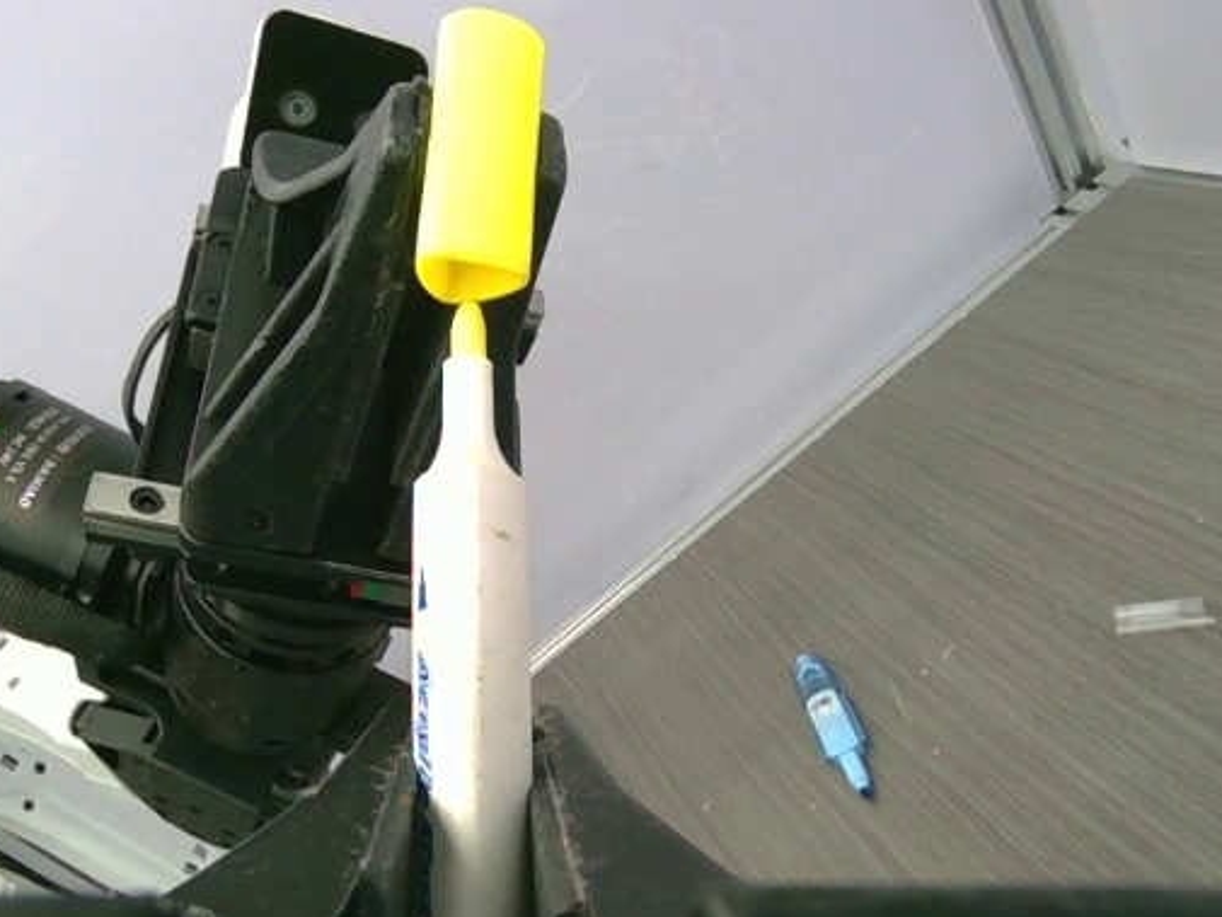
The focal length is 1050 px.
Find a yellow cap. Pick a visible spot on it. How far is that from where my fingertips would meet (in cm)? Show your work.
Where the fingertips would meet: at (472, 721), depth ≈ 14.9 cm
Yellow cap: at (473, 252), depth ≈ 11.5 cm
Forward = object depth - fingertip depth = 11.5 - 14.9 = -3.4 cm
Right of the fingertips ≈ 0.1 cm
Down from the fingertips ≈ -5.6 cm
Straight-line distance = √(forward² + right² + down²) = √((-3.4)² + 0.1² + (-5.6)²) = 6.6 cm
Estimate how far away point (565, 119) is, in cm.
74.1
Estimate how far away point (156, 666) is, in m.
0.289
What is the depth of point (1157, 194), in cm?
74.4
